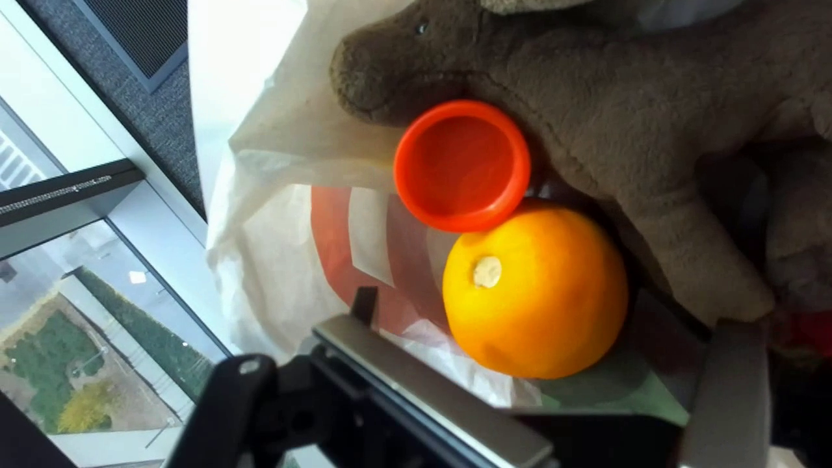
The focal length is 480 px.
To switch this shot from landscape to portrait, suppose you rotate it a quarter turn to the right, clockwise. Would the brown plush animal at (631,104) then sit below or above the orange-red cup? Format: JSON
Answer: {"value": "below"}
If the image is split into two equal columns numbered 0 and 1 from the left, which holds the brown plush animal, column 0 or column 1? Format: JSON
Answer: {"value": "column 1"}
